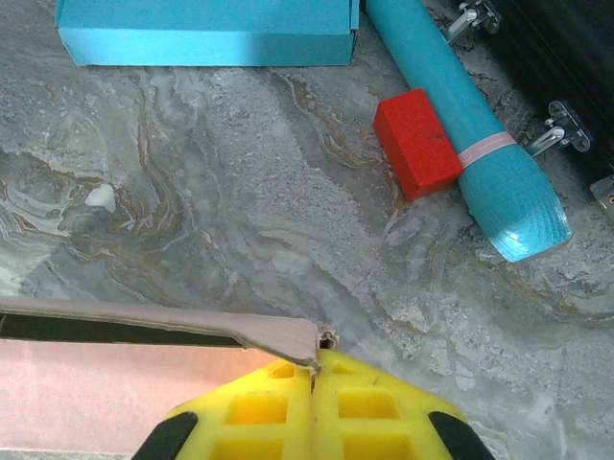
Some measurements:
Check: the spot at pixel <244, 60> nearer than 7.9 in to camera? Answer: No
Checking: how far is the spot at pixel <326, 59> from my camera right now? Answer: 10.3 in
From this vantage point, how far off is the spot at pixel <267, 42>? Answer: 9.8 in
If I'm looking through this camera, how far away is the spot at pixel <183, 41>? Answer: 9.8 in
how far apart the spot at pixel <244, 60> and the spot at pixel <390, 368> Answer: 8.9 in
